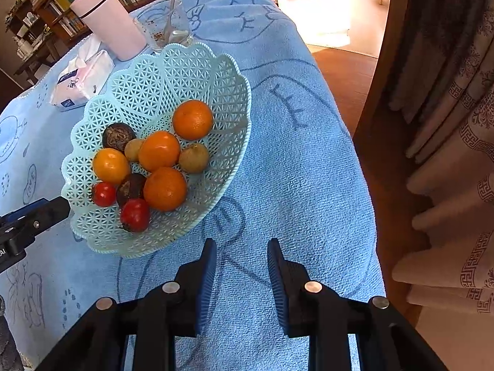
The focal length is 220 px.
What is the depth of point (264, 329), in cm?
14.4
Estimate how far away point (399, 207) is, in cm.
72.2
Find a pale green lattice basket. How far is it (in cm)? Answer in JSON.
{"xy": [144, 94], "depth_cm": 23.4}
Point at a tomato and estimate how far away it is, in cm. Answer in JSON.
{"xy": [136, 209], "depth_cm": 17.1}
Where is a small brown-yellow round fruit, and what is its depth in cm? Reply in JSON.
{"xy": [194, 158], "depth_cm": 18.6}
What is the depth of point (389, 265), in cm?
66.4
